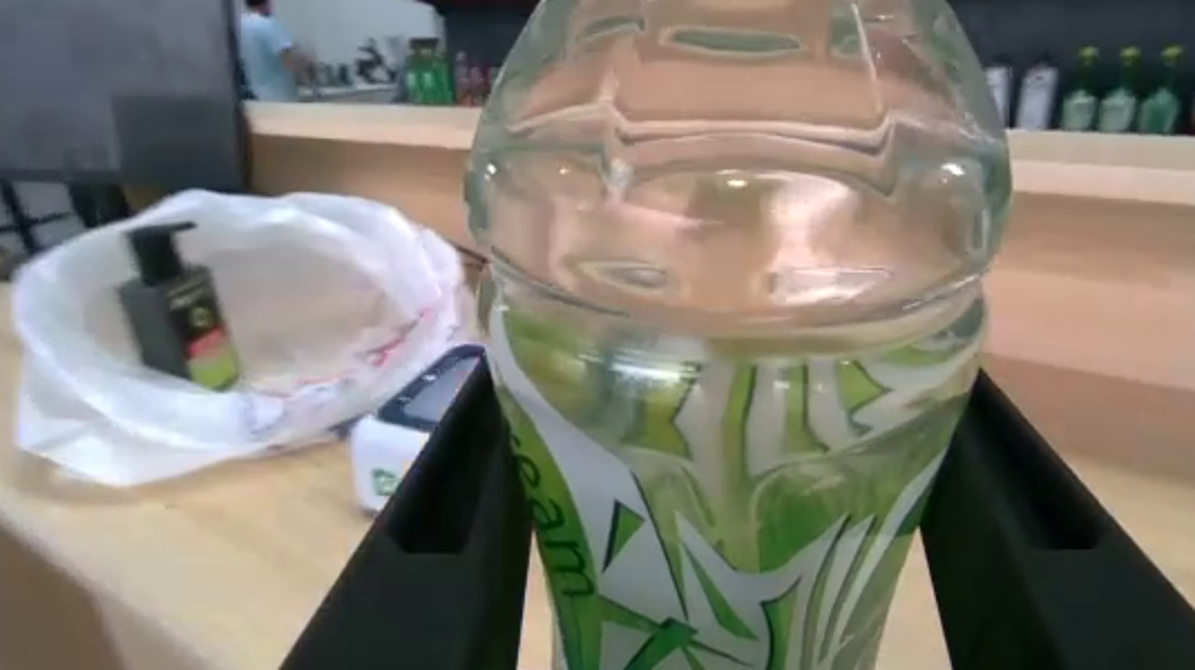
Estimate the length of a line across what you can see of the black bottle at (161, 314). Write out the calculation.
Physical size ≈ 6.4 cm
Opposite edges: (130, 325), (215, 297)
Apparent size = √((215 - 130)² + (325 - 297)²) = 89 px
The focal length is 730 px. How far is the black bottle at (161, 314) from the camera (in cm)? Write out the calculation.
Distance = focal length × physical size / apparent size = 730 × 6.4 / 89 = 52.5 cm
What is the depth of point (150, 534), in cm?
41.9
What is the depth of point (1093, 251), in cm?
50.0
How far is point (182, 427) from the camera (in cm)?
47.7
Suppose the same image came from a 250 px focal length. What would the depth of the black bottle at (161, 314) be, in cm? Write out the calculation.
Distance = focal length × physical size / apparent size = 250 × 6.4 / 89 = 18.0 cm
